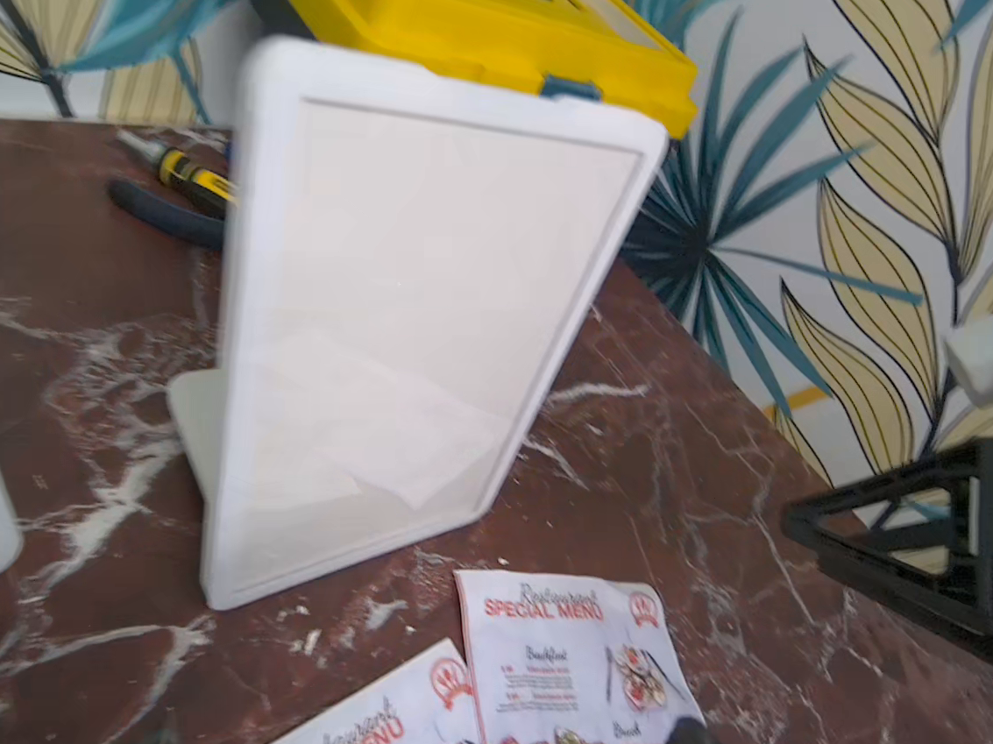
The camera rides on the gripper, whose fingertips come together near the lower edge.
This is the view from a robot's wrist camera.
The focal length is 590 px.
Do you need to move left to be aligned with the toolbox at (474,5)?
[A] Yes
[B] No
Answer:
[B]
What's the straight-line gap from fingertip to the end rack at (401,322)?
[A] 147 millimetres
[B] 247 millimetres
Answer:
[A]
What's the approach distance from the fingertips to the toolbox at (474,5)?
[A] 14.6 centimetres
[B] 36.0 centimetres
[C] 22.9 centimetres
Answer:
[B]
